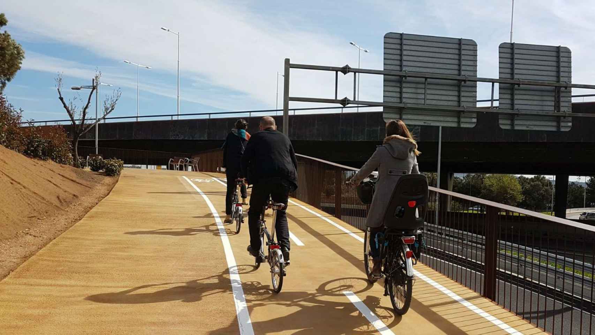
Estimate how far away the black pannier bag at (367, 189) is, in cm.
623.0
